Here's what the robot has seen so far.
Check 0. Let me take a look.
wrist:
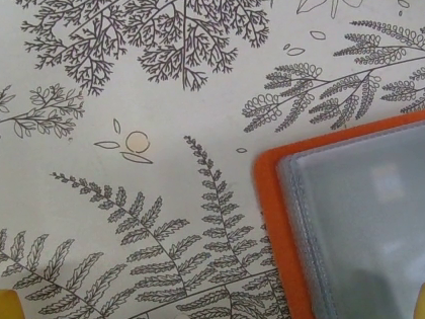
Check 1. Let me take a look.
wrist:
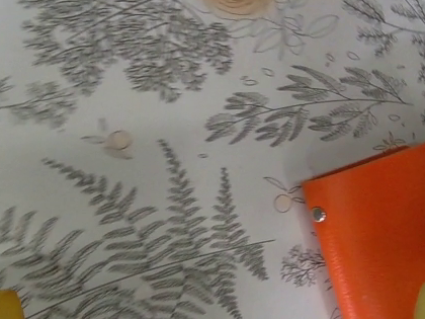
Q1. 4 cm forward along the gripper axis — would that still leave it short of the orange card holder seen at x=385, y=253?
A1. yep

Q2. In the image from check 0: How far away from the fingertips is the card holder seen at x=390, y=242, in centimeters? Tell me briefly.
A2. roughly 6.3 cm

